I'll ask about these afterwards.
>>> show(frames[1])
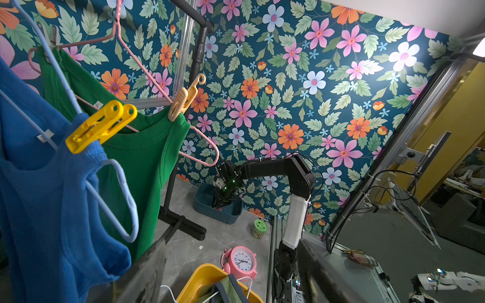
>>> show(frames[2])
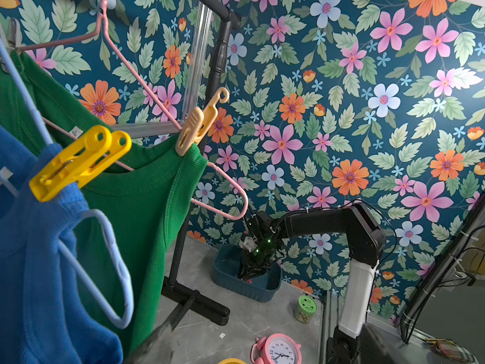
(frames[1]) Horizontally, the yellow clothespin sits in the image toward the left.
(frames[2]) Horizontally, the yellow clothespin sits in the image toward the left.
